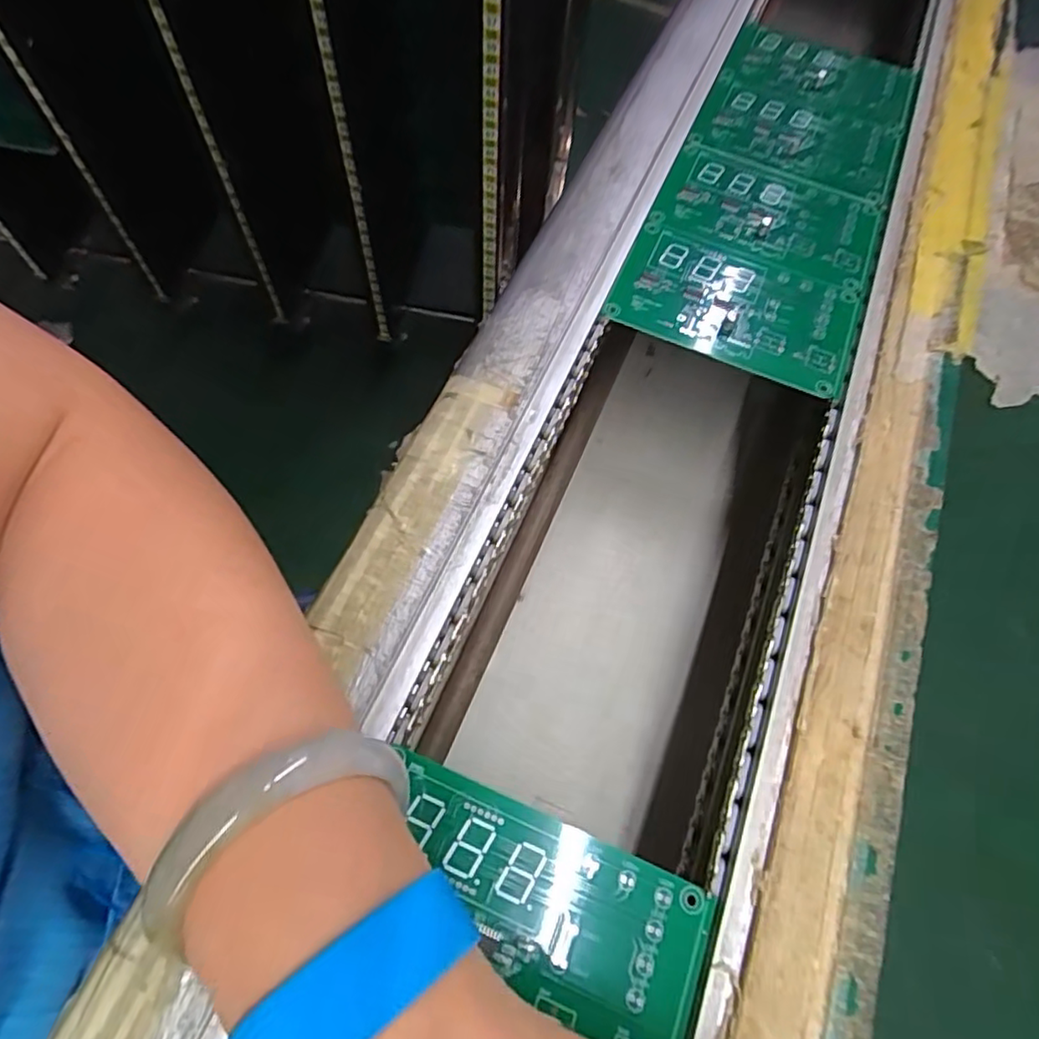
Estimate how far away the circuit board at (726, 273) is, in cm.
33.8
